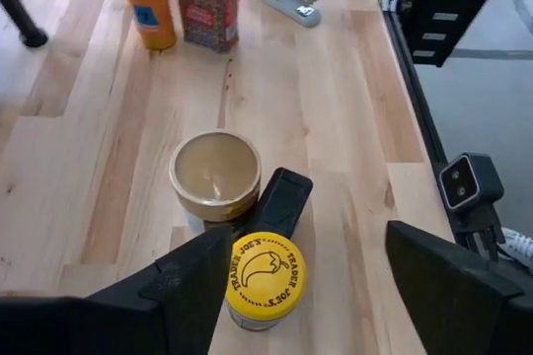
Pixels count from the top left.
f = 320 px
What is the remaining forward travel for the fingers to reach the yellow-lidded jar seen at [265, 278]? It's 50 mm.
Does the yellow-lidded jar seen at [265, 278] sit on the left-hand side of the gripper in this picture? yes
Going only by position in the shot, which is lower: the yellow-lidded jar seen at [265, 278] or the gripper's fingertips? The yellow-lidded jar seen at [265, 278] is lower in the shot.
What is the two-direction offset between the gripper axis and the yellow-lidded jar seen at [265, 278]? It's 18 mm left and 55 mm down in the gripper's frame.
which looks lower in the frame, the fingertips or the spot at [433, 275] The spot at [433, 275] is lower in the frame.
